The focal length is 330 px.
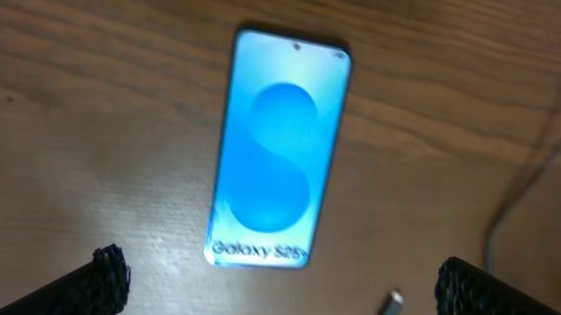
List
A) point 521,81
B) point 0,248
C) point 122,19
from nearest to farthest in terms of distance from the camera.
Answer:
1. point 122,19
2. point 0,248
3. point 521,81

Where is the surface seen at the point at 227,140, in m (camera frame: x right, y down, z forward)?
(-0.033, -0.011, 0.209)

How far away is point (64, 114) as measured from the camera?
0.637 feet

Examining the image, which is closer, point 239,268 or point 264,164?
point 264,164

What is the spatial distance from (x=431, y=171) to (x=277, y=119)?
0.131 meters

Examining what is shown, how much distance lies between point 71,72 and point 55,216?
3.59 inches

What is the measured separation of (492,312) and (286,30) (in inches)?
7.11

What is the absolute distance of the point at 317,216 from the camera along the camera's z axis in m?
0.237

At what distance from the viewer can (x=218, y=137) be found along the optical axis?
21.5 centimetres

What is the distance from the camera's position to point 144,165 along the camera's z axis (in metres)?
0.211

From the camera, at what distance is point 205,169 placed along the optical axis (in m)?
0.219

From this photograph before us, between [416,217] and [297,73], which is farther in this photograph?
[416,217]

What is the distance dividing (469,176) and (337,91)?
0.138 metres

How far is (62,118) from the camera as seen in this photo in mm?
195

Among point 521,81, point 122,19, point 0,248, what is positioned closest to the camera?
point 122,19

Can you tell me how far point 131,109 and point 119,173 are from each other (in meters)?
0.042

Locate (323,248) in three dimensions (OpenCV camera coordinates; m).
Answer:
(0.033, 0.070, 0.254)

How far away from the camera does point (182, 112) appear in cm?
20.7

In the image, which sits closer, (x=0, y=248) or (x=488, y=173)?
(x=0, y=248)

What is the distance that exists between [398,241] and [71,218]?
23.7 centimetres

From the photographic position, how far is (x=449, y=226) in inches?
10.70

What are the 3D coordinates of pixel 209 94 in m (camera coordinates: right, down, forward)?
(-0.044, -0.039, 0.207)

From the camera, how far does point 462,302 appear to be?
0.276 ft
